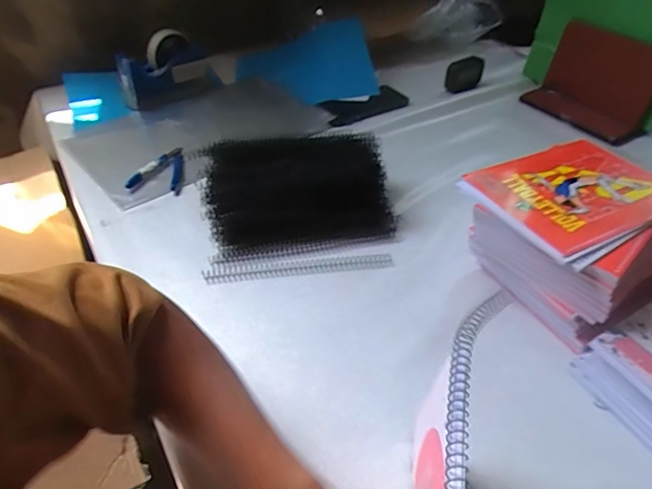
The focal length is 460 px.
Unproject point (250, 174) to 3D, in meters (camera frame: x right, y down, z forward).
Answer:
(-0.094, -0.087, 0.568)

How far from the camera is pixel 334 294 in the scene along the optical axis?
525mm

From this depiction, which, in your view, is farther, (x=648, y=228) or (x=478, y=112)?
(x=478, y=112)

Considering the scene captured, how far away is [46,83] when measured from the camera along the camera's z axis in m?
0.882

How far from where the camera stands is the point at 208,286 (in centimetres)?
53.4

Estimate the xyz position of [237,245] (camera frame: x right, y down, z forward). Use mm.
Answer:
(-110, 2, 569)

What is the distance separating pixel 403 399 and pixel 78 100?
780 millimetres

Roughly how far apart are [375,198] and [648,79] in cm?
52.6

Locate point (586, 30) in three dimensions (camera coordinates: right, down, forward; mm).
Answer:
(460, -377, 808)

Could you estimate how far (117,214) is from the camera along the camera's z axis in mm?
615

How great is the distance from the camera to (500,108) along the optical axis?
2.837 feet

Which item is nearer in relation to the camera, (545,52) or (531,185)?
(531,185)

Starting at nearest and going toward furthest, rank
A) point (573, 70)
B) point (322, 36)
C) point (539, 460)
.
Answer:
point (539, 460) < point (573, 70) < point (322, 36)

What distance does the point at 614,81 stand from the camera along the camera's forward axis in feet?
2.581

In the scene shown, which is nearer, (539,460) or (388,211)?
(539,460)

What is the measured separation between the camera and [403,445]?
39.9 cm

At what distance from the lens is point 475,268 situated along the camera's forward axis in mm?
557

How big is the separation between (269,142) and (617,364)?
456 mm

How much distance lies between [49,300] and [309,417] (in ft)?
0.795

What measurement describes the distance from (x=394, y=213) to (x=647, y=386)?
1.107 ft

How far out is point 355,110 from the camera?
821 millimetres

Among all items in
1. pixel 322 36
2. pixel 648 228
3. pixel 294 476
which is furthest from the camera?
pixel 322 36

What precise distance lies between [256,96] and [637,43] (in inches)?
25.88
